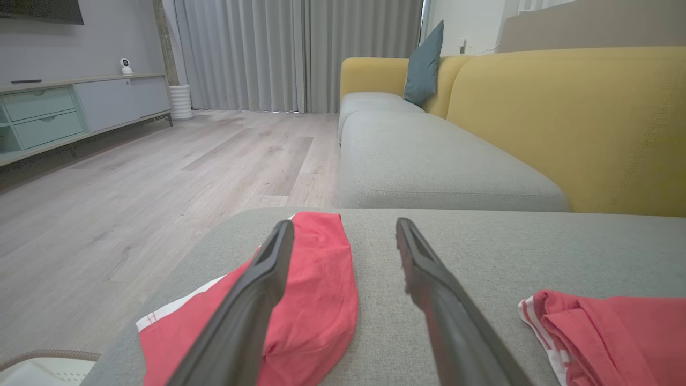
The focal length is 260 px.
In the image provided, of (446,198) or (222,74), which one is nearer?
(446,198)

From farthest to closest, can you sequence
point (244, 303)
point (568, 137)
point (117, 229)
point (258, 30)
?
point (258, 30) → point (117, 229) → point (568, 137) → point (244, 303)

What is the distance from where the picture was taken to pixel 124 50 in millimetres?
2363

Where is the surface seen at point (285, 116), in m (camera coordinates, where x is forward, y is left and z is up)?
(3.286, 0.733, 1.110)

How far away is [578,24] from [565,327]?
141.2 centimetres

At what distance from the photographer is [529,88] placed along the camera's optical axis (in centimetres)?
86.1

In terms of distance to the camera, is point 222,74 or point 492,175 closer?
point 492,175

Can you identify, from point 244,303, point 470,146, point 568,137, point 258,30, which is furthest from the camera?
point 258,30

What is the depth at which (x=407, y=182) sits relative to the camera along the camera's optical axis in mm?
636

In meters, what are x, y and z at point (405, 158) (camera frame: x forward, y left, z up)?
(0.731, -0.172, 0.129)

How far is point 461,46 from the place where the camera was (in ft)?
6.769

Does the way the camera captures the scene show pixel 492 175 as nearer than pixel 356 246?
No

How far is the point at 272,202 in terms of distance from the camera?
1.256 m

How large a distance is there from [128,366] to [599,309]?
395 mm

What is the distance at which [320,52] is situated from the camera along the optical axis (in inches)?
131.04

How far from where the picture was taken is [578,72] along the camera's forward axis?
682 mm

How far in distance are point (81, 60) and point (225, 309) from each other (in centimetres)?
302.7

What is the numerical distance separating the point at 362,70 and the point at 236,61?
182.9cm

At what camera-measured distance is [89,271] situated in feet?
2.689

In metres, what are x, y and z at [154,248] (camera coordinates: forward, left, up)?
(0.933, 0.687, -0.159)

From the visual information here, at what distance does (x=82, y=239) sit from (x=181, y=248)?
0.417m

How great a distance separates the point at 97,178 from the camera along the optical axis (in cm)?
145.9

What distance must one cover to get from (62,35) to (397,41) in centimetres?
324.5
